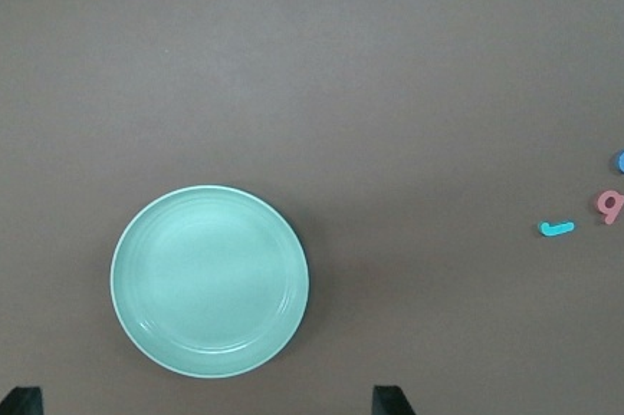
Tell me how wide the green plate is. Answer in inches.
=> 7.8
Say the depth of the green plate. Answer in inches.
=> 22.6
